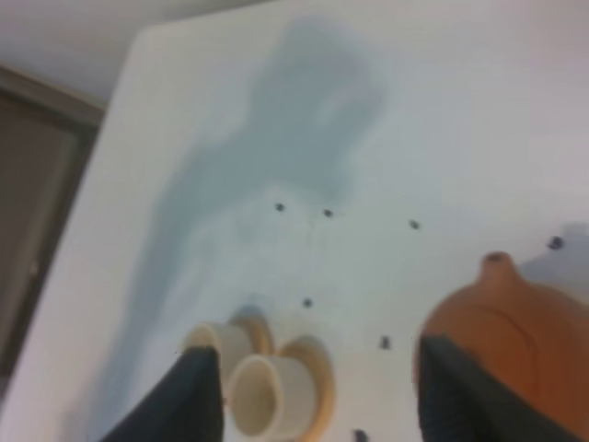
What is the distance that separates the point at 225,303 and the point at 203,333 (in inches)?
2.70

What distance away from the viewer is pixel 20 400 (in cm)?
72.5

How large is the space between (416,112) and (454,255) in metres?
0.117

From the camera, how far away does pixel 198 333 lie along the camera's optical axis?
431mm

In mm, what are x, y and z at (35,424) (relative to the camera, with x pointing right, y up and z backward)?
(-311, -243, -676)

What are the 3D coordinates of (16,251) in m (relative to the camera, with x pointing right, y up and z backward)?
(-0.852, -0.086, -1.724)

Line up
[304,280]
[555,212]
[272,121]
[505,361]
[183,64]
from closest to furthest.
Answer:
1. [505,361]
2. [555,212]
3. [304,280]
4. [272,121]
5. [183,64]

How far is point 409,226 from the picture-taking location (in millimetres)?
385

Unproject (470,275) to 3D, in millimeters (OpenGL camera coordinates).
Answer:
(109, -32, -343)

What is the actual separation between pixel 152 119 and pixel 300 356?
40.9 cm

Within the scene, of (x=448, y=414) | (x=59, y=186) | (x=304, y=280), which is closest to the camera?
(x=448, y=414)

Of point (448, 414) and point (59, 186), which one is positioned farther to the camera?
point (59, 186)

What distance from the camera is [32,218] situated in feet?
5.516

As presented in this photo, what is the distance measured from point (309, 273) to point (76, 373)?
35.6 centimetres

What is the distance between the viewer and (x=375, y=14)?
472mm

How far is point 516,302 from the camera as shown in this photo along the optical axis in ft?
0.843

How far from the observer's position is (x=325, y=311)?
1.362 feet

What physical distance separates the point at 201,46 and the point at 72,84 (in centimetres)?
62.0

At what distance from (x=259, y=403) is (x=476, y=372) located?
314 mm

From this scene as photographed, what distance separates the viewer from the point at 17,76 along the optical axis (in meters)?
1.196

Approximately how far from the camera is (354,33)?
48.3 cm

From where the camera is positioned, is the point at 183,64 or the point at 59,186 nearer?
the point at 183,64

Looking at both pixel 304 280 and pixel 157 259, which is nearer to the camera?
pixel 304 280
